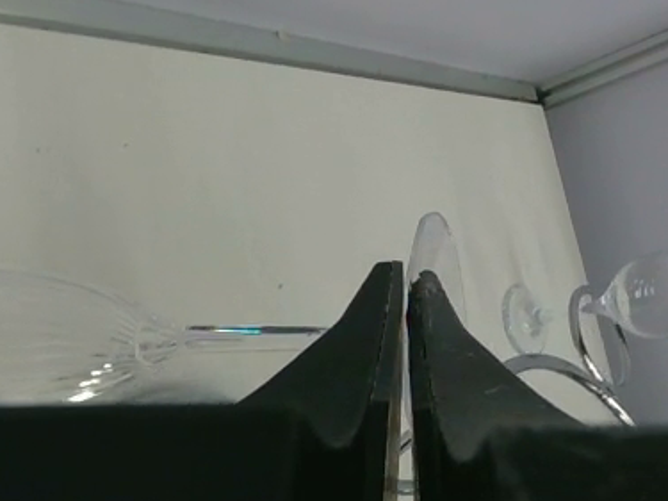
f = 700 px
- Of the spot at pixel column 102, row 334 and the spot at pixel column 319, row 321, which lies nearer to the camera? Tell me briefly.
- the spot at pixel column 102, row 334
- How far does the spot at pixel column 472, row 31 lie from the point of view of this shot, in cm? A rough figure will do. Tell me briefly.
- I'd estimate 63 centimeters.
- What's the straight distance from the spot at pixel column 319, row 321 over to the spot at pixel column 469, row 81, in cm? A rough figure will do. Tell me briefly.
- They're about 36 centimeters apart.
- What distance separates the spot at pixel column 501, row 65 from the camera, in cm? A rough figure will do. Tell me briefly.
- I'd estimate 74 centimeters.
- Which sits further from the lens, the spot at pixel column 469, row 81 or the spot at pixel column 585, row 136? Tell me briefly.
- The spot at pixel column 585, row 136, it's more distant.
